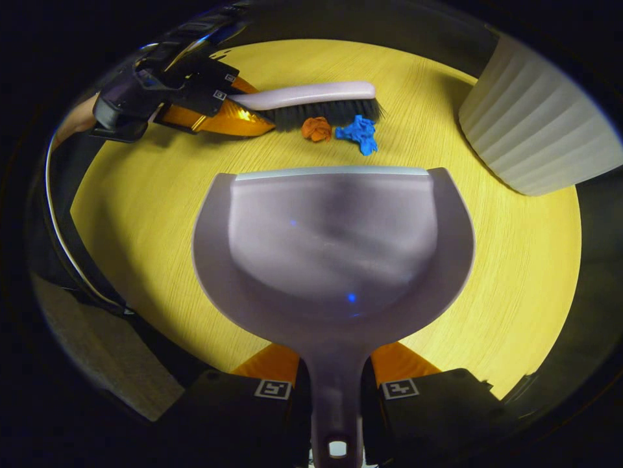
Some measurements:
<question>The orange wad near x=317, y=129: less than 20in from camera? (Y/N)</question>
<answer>Y</answer>
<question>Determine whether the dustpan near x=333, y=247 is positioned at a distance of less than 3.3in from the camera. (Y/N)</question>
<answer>N</answer>
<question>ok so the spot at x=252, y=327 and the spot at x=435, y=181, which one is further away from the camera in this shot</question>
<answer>The spot at x=435, y=181</answer>
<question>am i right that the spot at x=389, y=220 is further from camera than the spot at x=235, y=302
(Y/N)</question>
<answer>Y</answer>
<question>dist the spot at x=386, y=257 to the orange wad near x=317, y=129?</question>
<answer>~6.8in</answer>
